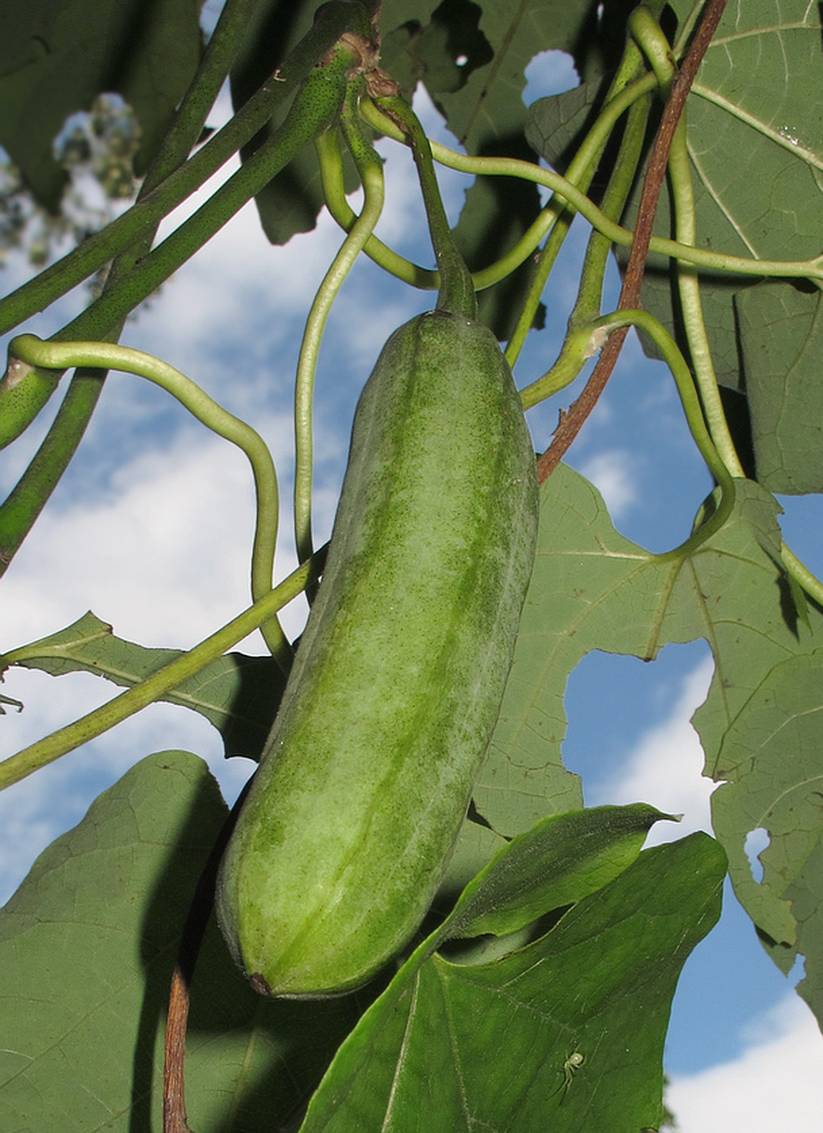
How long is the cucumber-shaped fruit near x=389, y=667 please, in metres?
Maybe 0.092 metres.
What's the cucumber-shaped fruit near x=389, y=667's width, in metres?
Somewhere near 0.027 metres.
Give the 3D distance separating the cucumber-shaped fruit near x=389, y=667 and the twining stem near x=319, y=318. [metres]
I'd say 0.087 metres.
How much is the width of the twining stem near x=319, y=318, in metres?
Somewhere near 0.003 metres.
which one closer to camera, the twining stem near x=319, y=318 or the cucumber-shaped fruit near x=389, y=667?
The cucumber-shaped fruit sits closer.
